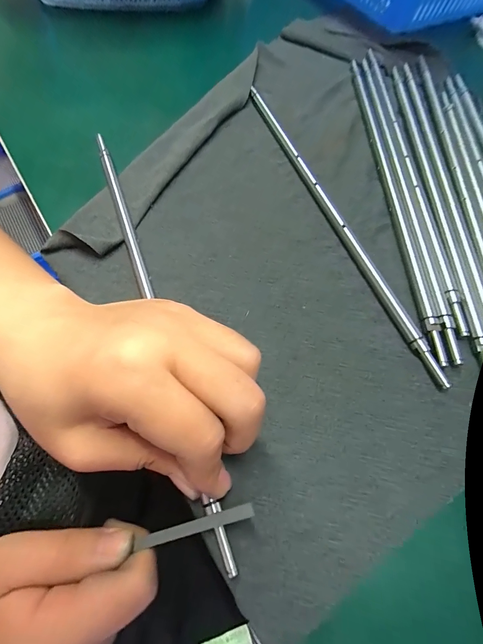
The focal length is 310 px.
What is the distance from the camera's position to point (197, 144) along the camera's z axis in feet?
0.780

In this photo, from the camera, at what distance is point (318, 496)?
0.451ft

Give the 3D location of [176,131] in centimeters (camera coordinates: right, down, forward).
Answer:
(-5.1, -14.9, 23.9)

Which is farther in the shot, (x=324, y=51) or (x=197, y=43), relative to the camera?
(x=197, y=43)

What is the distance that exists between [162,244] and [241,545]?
167 millimetres

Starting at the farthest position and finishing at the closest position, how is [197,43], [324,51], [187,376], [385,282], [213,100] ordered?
[197,43] > [324,51] > [213,100] > [385,282] > [187,376]

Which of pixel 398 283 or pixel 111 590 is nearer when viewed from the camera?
pixel 111 590

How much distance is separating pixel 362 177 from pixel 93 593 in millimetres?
273

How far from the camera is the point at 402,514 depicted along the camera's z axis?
133 millimetres

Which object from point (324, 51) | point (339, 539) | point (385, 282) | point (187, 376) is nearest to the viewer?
point (187, 376)

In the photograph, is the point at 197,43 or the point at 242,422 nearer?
the point at 242,422

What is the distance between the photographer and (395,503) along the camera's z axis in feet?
0.444

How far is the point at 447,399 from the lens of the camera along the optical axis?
154mm

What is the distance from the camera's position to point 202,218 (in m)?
0.208

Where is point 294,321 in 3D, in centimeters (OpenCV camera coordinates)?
(3.0, 0.0, 17.5)

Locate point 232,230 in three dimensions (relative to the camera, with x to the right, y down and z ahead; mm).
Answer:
(-6, -61, 204)

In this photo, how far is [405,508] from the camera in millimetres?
134

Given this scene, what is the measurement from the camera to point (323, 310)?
0.177 metres

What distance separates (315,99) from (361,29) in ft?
0.366

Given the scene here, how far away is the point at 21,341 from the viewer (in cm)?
12.7

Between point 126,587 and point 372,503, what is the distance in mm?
110

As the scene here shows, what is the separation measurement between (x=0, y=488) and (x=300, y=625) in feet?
0.644
